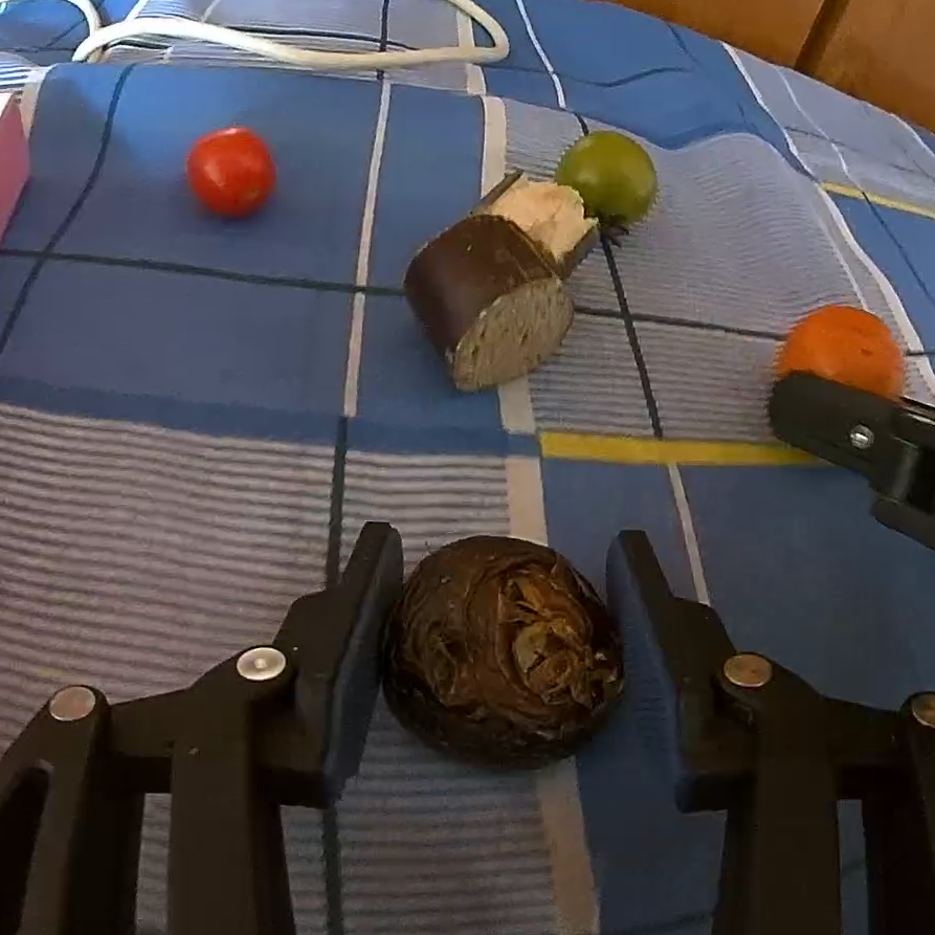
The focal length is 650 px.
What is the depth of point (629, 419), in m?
0.162
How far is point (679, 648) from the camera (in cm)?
8.2
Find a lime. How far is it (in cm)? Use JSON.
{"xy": [608, 167], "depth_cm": 19.4}
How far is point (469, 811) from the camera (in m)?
0.094
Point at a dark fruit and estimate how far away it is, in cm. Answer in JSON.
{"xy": [504, 649], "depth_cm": 9.3}
